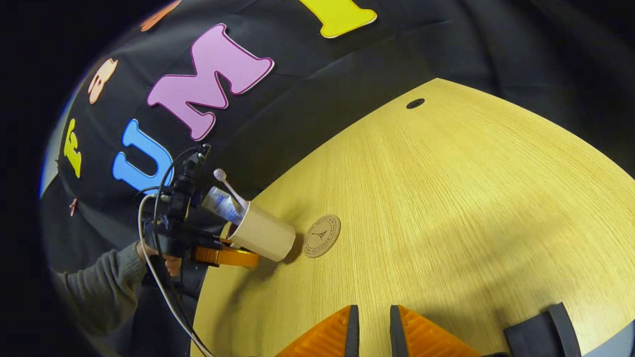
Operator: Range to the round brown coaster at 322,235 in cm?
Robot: 36.4 cm, roughly.
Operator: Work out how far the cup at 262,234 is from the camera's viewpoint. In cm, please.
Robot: Close to 35.3 cm.
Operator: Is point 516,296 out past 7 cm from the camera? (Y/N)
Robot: Y
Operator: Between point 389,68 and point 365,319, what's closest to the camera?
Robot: The nearer one is point 365,319.
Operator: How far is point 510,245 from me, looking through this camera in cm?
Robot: It's roughly 13.1 cm from the lens.
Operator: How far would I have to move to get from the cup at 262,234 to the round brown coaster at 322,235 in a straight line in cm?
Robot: 10.1 cm or so.
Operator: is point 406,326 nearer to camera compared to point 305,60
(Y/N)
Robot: Y
